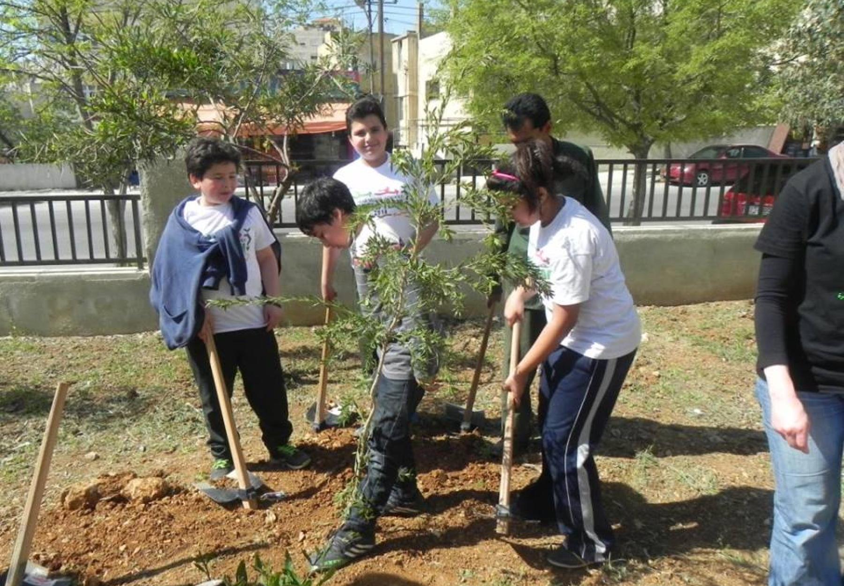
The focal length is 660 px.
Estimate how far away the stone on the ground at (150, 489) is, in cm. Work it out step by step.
Opposite edges: (122, 492), (171, 488)
Real span ≈ 23.0 cm
Span in the image = sqrt((171 - 122)^2 + (492 - 488)^2) = 49 px
Distance from the camera = focal length * real span / span in the image = 660 * 23.0 / 49 = 309.8 cm
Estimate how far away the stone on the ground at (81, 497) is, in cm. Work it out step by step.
Opposite edges: (60, 501), (101, 493)
Real span ≈ 18.8 cm
Span in the image = sqrt((101 - 60)^2 + (501 - 493)^2) = 42 px
Distance from the camera = focal length * real span / span in the image = 660 * 18.8 / 42 = 295.4 cm
